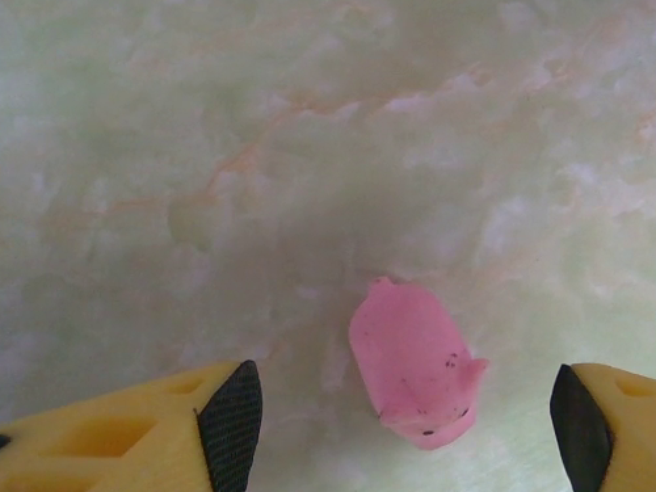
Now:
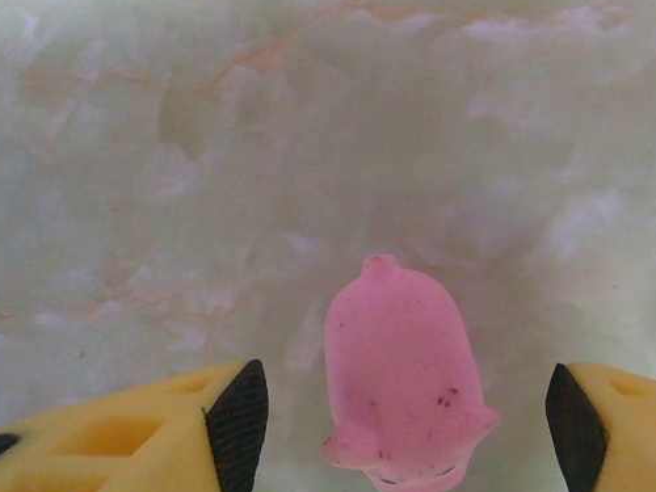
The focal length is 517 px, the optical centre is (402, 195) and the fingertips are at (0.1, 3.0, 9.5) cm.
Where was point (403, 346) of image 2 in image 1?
[413, 334]
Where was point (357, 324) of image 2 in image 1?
[377, 330]
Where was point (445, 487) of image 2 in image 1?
[466, 426]
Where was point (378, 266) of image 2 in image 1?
[379, 286]
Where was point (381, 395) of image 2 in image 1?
[407, 372]
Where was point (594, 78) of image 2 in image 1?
[483, 120]
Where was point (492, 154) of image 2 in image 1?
[430, 190]
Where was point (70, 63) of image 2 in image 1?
[80, 202]
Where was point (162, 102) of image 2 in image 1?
[168, 214]
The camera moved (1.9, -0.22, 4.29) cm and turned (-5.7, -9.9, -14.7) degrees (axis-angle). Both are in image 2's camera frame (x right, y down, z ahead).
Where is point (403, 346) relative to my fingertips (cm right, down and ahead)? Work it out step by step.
Same point in image 1: (413, 334)
Lens distortion: small
Corrected for the turn = (413, 334) rotated by (5.7, 9.9, 14.7) degrees = (472, 292)
Shift in x = 472 - 403 = 69 px
Pixels from centre = 472 - 402 = 70 px
Depth = (focal length · move right - pixels from centre · move ahead) / shift = (517 · 1.9 - 70 · 4.29) / 69 = (982.3 - 300.3) / 69 = 682 / 69 = 9.9 cm
Right of the camera = (x - centre x) · depth / focal length = (403 - 402) · 9.9 / 517 = 0.0 cm
Down from the camera = (y - centre y) · depth / focal length = (346 - 195) · 9.9 / 517 = 2.9 cm
From the fingertips = (right, down, depth) - fingertips = (0.0, 2.9, 9.9) - (0.1, 3.0, 9.5) = (-0.1, -0.1, 0.4) cm
Is that point where the fingertips would close? yes
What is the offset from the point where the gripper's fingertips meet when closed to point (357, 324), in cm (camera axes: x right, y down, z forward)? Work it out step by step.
Same point in image 1: (377, 330)
Lens distortion: small
Corrected for the turn = (377, 330) rotated by (5.7, 9.9, 14.7) degrees = (439, 278)
Shift in x = 439 - 357 = 82 px
Pixels from centre = 439 - 402 = 37 px
Depth = (focal length · move right - pixels from centre · move ahead) / shift = (517 · 1.9 - 37 · 4.29) / 82 = (982.3 - 158.73) / 82 = 823.57 / 82 = 10.0 cm
Right of the camera = (x - centre x) · depth / focal length = (357 - 402) · 10.0 / 517 = -0.9 cm
Down from the camera = (y - centre y) · depth / focal length = (324 - 195) · 10.0 / 517 = 2.5 cm
From the fingertips = (right, down, depth) - fingertips = (-0.9, 2.5, 10.0) - (0.1, 3.0, 9.5) = (-1.0, -0.5, 0.5) cm
Is that point where the fingertips would close? maybe
